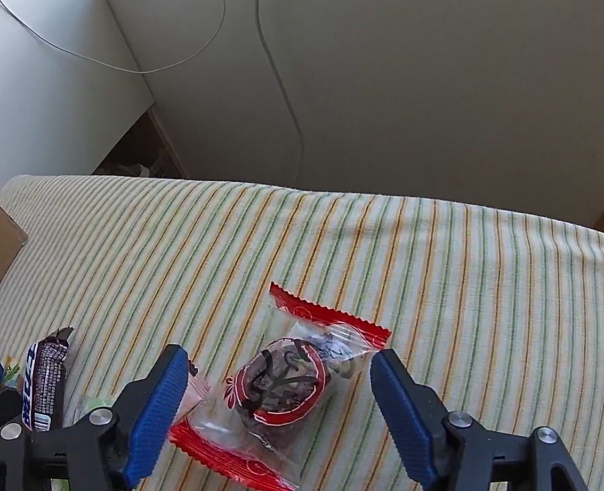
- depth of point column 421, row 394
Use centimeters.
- 8.2 centimeters.
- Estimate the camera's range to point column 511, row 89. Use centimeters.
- 36.5 centimeters.
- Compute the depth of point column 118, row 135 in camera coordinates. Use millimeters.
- 539 millimeters.
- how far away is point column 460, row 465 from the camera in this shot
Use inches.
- 2.1 inches.
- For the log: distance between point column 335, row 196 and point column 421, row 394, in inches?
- 5.3 inches.
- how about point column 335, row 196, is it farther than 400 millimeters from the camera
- No.
